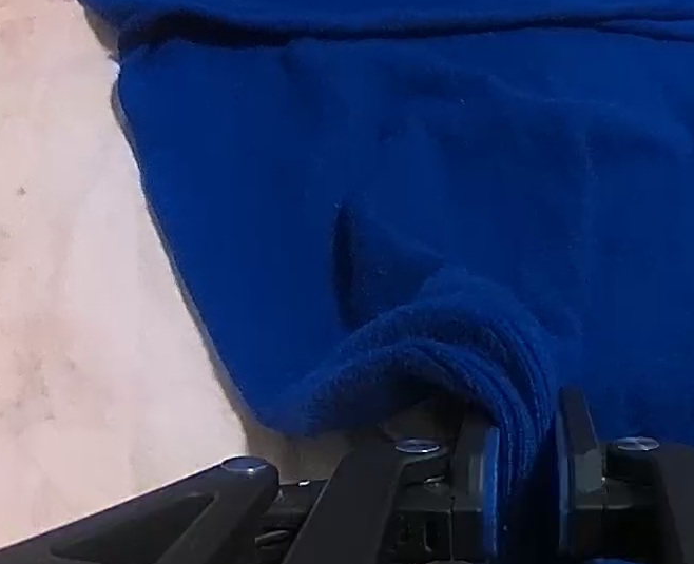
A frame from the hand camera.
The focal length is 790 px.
Depth of pixel (x=382, y=221) minus depth of pixel (x=270, y=409)? Use a full sentence. Relative to the camera, pixel (x=382, y=221) is deeper than pixel (x=270, y=409) by 4.8 cm.
How far is pixel (x=42, y=96) from me, looking through this camera? Use a full sentence. Looking through the camera, pixel (x=42, y=96) is about 32.9 cm away.
Tell me the distance between the camera and pixel (x=420, y=120). Use a full sentence. Pixel (x=420, y=120) appears at a camera distance of 33.7 cm.
What is the depth value of pixel (x=99, y=422)? Use a full sentence. In this image, the depth of pixel (x=99, y=422) is roughly 24.2 cm.
I need to know which of pixel (x=233, y=531) and pixel (x=641, y=307) is farther from the camera. Use a full sentence. Of pixel (x=233, y=531) and pixel (x=641, y=307), the more remote from the camera is pixel (x=641, y=307).
